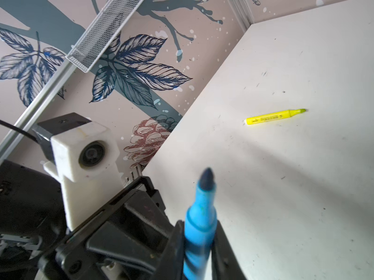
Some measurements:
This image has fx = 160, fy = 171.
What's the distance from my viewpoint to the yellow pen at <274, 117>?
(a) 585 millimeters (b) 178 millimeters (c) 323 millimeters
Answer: (c)
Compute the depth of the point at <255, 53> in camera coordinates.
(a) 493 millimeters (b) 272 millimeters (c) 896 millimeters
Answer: (a)
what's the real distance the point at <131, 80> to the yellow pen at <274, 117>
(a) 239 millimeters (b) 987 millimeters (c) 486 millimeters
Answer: (c)
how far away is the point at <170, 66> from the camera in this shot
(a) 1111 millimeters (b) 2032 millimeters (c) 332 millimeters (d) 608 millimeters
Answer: (d)
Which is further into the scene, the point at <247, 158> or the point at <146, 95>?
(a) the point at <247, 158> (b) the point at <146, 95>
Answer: (b)
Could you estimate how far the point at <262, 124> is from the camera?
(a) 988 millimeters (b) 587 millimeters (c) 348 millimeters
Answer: (c)
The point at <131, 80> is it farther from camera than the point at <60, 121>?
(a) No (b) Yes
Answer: (b)
